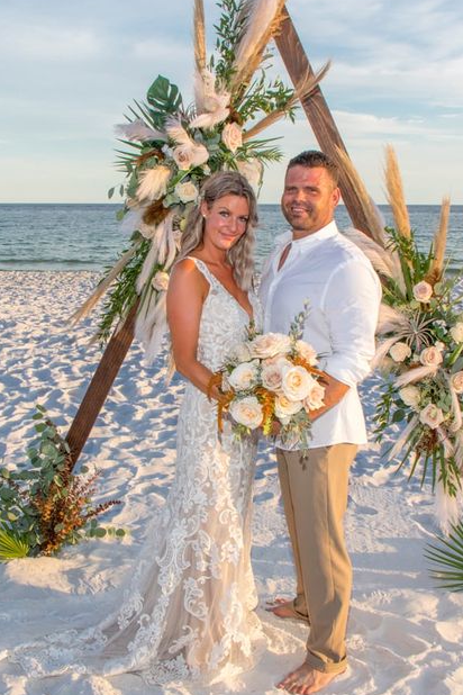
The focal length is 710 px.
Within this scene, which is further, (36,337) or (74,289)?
(74,289)

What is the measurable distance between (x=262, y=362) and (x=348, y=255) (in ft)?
2.13

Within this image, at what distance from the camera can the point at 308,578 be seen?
3.16 m

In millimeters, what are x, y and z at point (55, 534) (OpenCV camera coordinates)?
(-1078, 1147, 4378)

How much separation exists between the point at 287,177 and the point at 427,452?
162 cm

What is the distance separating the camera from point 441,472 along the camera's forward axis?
3.69 metres

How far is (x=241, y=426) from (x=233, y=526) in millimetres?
652

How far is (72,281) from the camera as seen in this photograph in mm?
19057

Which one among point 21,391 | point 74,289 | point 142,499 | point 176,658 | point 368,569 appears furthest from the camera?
point 74,289

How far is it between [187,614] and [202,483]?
591 millimetres

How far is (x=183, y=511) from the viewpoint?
3247 millimetres

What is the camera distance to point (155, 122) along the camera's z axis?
3.58 metres

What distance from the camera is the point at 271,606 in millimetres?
3844

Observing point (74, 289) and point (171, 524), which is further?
point (74, 289)

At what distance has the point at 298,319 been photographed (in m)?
2.84

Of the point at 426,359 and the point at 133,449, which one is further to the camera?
the point at 133,449

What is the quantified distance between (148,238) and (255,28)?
46.0 inches

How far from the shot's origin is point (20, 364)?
8.79 m

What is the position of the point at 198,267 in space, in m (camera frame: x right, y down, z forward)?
(-0.15, -0.36, 3.17)

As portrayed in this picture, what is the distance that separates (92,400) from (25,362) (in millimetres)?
5069

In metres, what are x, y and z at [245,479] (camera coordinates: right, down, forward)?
(0.07, 0.62, 3.31)

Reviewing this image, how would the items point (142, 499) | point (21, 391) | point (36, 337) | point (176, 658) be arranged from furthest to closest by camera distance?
point (36, 337) > point (21, 391) > point (142, 499) > point (176, 658)

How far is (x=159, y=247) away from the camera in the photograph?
3.63m
